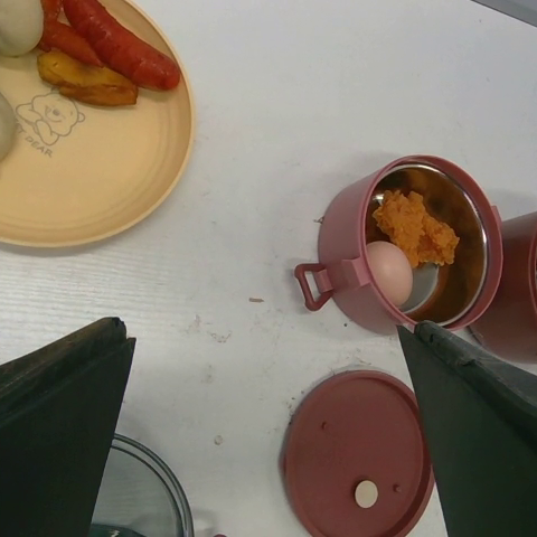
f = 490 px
To put the red sausage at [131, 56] at the image centre by turning the camera, should the camera turn left or right? -> left
Suppose the red sausage leans over sideways onto the whitish egg at [387, 262]. Which side of the red sausage should be propped, left or right, camera's view? -> right
Treated as a south-up map, would the red sausage lie to the south of the whitish egg at [387, 262]? -> yes
Which side edge of the image, left or right, would the whitish egg at [387, 262] reach first if pushed sideways along the shortest route out? -> right
